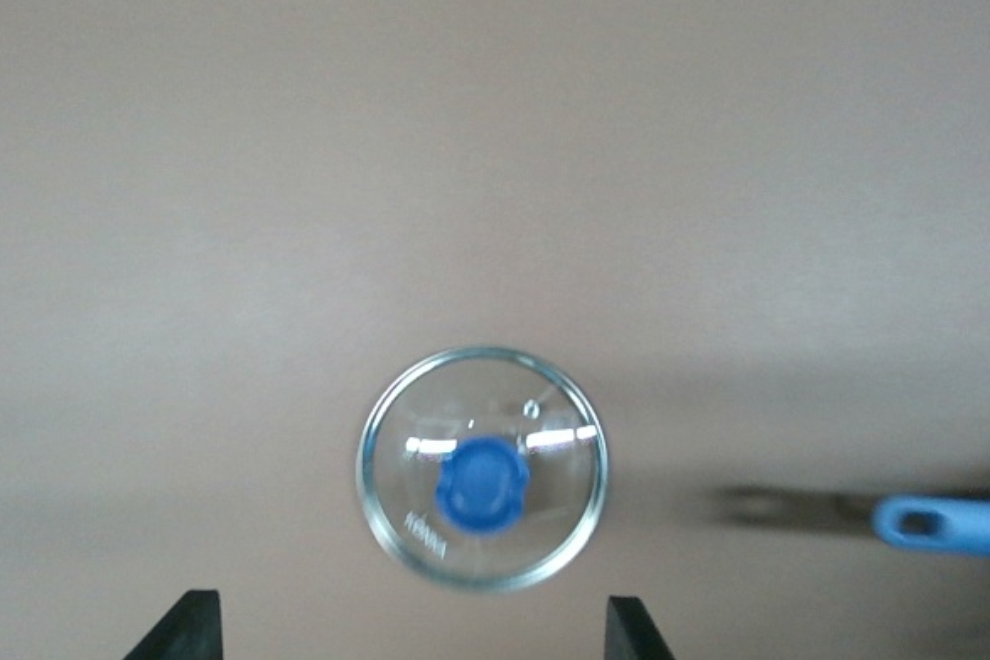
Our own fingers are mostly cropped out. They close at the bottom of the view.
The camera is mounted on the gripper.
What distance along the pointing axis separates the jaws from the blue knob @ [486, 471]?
0.235 metres
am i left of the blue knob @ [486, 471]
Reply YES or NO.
YES
